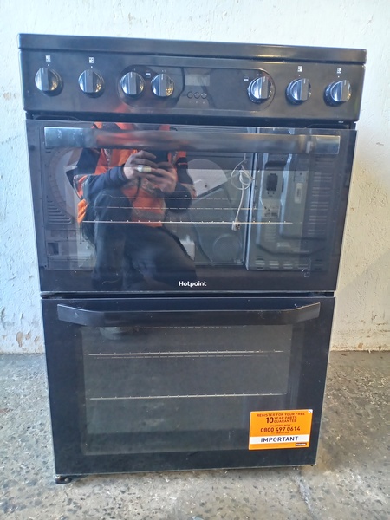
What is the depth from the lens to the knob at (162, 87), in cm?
69.4
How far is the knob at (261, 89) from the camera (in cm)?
70.6
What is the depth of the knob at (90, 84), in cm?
68.5
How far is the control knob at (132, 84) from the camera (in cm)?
69.0
